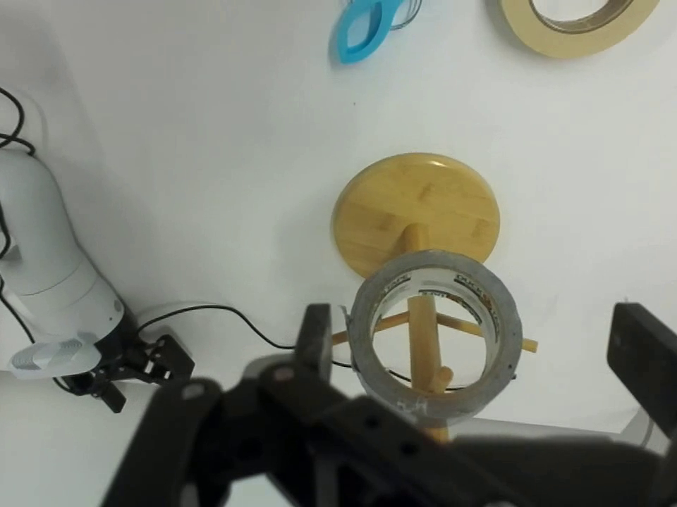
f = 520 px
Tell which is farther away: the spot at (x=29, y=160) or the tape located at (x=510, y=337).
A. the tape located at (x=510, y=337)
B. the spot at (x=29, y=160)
B

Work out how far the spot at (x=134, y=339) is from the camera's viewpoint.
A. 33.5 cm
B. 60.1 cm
B

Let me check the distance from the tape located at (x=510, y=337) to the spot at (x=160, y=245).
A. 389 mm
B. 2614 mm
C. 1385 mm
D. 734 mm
A

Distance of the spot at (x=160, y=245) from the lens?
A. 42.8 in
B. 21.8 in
B

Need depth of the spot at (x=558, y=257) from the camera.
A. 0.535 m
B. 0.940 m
A

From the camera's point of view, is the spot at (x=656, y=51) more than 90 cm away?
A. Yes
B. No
B

